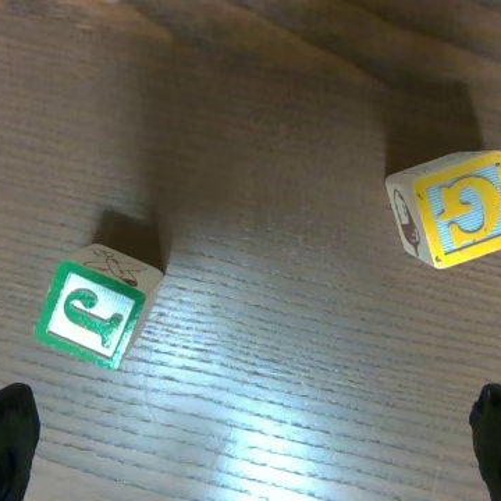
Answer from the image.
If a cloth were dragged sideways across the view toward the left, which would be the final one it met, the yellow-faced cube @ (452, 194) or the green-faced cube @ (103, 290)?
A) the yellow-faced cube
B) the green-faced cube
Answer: B) the green-faced cube
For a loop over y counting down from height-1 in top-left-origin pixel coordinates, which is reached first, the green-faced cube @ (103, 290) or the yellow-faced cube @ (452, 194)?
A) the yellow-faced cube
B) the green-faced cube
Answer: B) the green-faced cube
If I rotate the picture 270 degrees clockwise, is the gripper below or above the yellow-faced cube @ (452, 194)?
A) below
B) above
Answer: A) below
